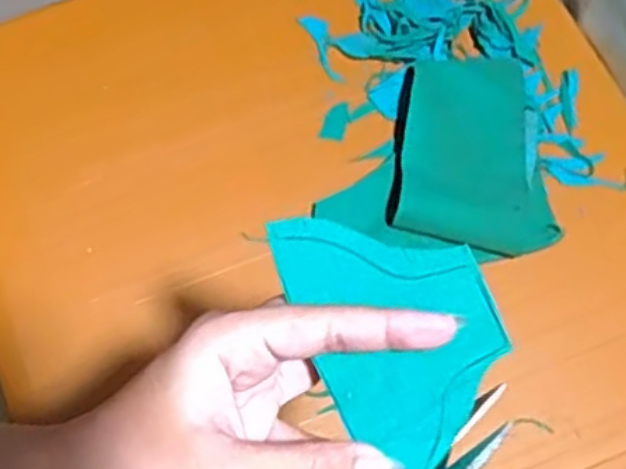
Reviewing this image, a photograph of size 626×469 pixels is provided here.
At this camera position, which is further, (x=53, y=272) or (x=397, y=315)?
(x=53, y=272)

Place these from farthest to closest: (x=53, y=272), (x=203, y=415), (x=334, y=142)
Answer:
(x=334, y=142) > (x=53, y=272) > (x=203, y=415)

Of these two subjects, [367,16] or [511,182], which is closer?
[511,182]

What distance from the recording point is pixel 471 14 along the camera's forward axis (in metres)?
0.647

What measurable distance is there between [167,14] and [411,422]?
420 millimetres

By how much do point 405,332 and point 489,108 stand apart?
36.5cm

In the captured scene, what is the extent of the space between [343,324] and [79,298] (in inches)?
12.83

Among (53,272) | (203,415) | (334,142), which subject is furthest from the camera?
(334,142)

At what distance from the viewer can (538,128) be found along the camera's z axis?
60.9cm

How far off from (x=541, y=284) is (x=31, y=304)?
34.2 cm

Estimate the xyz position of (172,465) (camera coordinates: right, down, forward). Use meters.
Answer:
(-0.042, 0.070, 0.247)

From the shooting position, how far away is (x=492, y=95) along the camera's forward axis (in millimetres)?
603

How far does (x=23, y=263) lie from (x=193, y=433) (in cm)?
32.2

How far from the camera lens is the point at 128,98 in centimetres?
57.5

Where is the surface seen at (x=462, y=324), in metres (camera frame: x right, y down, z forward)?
(0.047, 0.029, 0.269)

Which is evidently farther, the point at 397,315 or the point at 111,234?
the point at 111,234

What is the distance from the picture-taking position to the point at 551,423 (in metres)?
0.544

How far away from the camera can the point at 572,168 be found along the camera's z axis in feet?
2.022

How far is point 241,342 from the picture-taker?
0.263 meters

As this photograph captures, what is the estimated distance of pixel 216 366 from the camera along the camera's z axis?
26.1 cm

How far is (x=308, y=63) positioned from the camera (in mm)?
621

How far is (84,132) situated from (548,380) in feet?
1.143

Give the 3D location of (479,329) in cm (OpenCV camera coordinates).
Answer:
(5.2, 3.0, 26.9)
